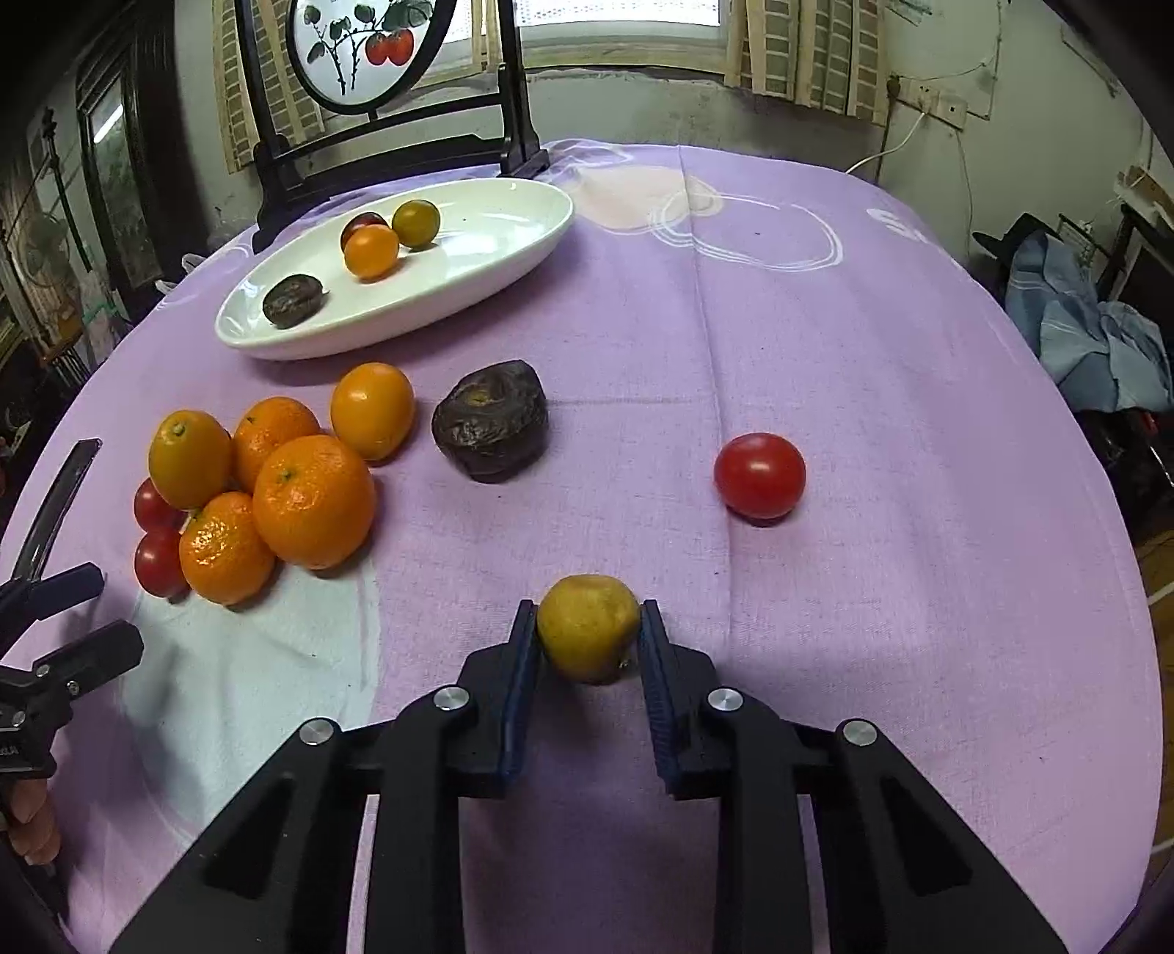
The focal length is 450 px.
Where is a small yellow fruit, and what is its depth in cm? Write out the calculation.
Pixel: (588, 628)
Opposite edges: (537, 629), (638, 629)
Size in the image = 638 - 537 = 101 px
Real size ≈ 2.6 cm
Distance from the camera = focal length * real size / size in the image = 450 * 2.6 / 101 = 11.6 cm
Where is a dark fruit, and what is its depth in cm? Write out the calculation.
Pixel: (490, 420)
Opposite edges: (438, 448), (547, 401)
Size in the image = sqrt((547 - 438)^2 + (448 - 401)^2) = 119 px
Real size ≈ 4.2 cm
Distance from the camera = focal length * real size / size in the image = 450 * 4.2 / 119 = 15.9 cm
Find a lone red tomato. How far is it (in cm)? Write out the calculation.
Pixel: (760, 475)
Opposite edges: (760, 432), (760, 525)
Size in the image = 525 - 432 = 93 px
Real size ≈ 3.0 cm
Distance from the camera = focal length * real size / size in the image = 450 * 3.0 / 93 = 14.5 cm
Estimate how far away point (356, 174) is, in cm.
38.5
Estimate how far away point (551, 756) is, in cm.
10.6
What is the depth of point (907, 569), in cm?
12.8
